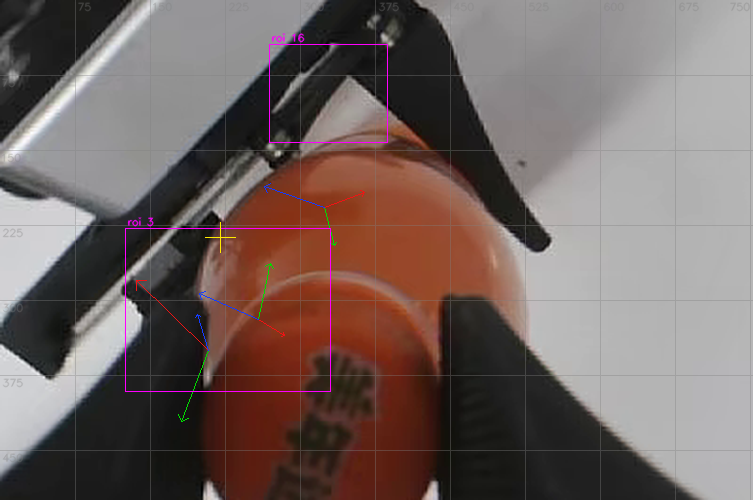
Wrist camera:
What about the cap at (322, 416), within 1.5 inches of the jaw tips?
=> Yes.
